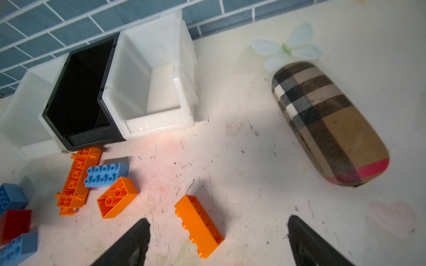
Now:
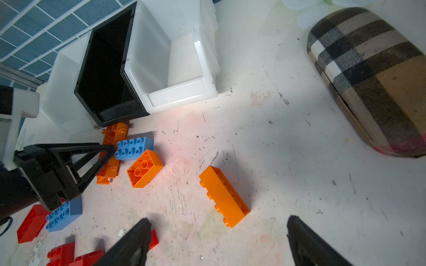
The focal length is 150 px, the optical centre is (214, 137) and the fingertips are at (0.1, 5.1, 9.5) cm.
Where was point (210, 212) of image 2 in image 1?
[185, 242]
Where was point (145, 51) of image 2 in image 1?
[125, 79]
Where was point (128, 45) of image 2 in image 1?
[107, 73]
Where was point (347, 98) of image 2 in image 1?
[303, 135]
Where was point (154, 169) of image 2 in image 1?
[128, 198]
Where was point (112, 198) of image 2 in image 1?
[77, 231]
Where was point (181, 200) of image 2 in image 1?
[155, 230]
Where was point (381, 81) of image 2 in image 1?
[326, 124]
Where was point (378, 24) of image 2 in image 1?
[321, 78]
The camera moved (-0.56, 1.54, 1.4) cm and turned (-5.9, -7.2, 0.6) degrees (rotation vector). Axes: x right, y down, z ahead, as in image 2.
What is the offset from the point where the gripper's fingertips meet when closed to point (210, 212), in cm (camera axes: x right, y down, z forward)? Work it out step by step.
Match in image 1: (185, 242)
Lens distortion: small
Corrected for the turn = (185, 242) rotated by (5.9, 7.2, -0.6) degrees = (206, 219)
Parallax in y = 219 - 212 = 7 px, too small to triangulate
Depth ≈ 19.6 cm
Right of the camera ≈ -0.5 cm
Down from the camera ≈ 9.1 cm
From the fingertips = (right, down, depth) - fingertips = (-0.5, 9.1, 19.6) - (0.1, 5.1, 9.5) = (-0.6, 4.0, 10.1) cm
Would closing now pinch that exact spot? no
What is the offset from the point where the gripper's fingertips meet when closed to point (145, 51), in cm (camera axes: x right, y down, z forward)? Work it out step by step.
Match in image 1: (125, 79)
Lens distortion: small, but non-square pixels can throw off triangulation
Depth ≈ 24.6 cm
Right of the camera ≈ -11.4 cm
Down from the camera ≈ -13.2 cm
From the fingertips = (right, down, depth) - fingertips = (-11.4, -13.2, 24.6) - (0.1, 5.1, 9.5) = (-11.5, -18.3, 15.1) cm
Would closing now pinch that exact spot? no
